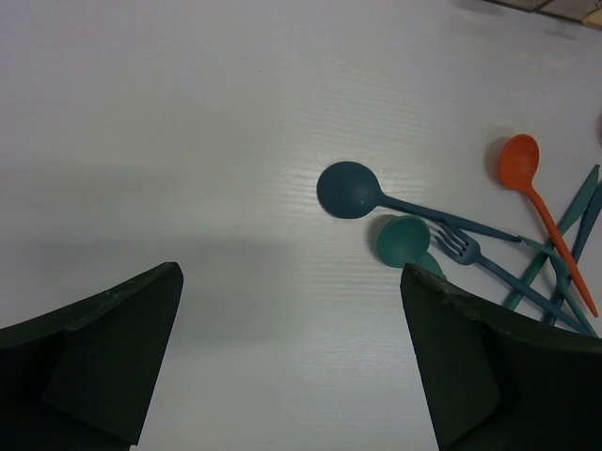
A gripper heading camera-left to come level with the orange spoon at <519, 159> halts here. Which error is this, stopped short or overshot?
overshot

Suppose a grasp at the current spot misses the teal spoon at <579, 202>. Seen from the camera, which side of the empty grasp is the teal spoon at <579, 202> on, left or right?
right

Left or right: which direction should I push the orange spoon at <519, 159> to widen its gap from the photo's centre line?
right

